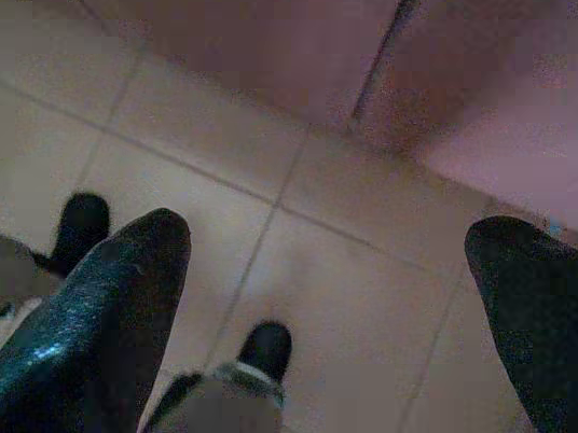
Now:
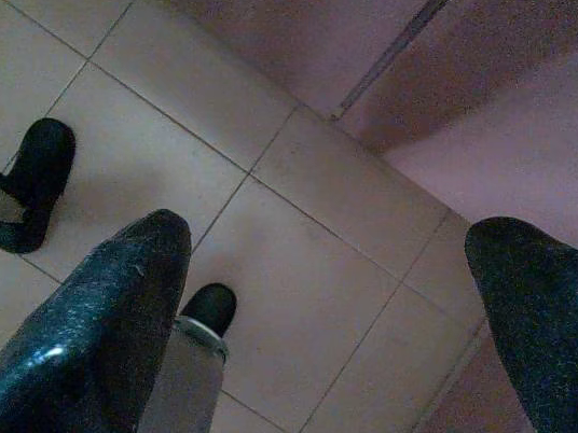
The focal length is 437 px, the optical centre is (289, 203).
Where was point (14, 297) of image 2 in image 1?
hidden
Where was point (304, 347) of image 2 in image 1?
[369, 370]
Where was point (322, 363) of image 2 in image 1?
[392, 384]
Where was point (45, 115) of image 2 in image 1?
[77, 190]
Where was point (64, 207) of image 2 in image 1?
hidden
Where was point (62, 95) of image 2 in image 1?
[87, 167]
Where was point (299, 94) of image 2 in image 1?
[308, 115]
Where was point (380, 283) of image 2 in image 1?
[434, 289]
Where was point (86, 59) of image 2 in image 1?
[104, 129]
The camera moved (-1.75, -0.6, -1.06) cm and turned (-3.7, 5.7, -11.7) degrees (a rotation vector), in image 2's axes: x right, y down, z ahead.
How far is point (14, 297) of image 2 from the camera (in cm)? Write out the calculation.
Match in image 1: hidden, so can't triangulate
Depth ≈ 63.1 cm
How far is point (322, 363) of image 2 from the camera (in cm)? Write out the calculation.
Match in image 1: (392, 384)
Lens distortion: small
Without the rotation = (392, 384) rotated by (3.7, -5.7, 11.7) degrees = (311, 362)
Shift in x = 311 − 322 = -11 px
Pixels from centre = 311 − 289 = 22 px
Depth = (focal length × move right − pixels from centre × move ahead) / shift = (437 × (-1.75) − 22 × (-1.06)) / (-11) = (-764.75 − (-23.32)) / (-11) = -741.43 / (-11) = 67.4 cm
